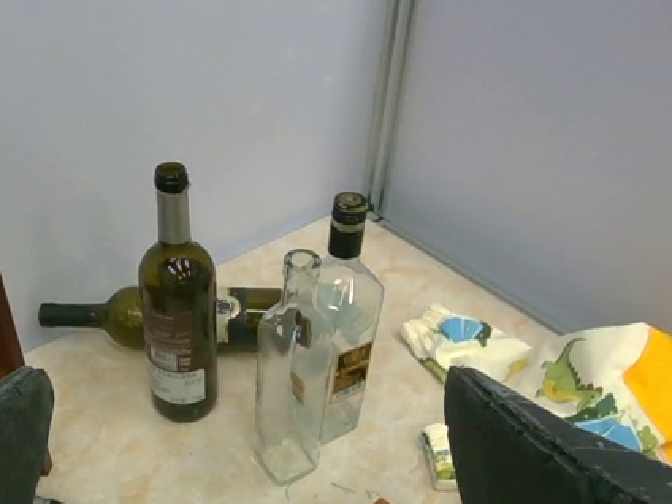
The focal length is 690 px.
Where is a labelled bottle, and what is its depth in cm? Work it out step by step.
Position in the image: (176, 273)
Endpoints: (140, 292), (214, 290)
Apparent span = √((214 - 140)² + (292 - 290)²) = 74 px
Physical span ≈ 7.0 cm
Distance from the camera = focal length · physical span / apparent span = 690 · 7.0 / 74 = 65.3 cm
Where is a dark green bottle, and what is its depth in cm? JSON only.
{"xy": [241, 301], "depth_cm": 79.8}
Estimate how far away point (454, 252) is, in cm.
104.4
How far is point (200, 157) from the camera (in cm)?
86.8
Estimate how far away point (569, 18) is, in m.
0.768
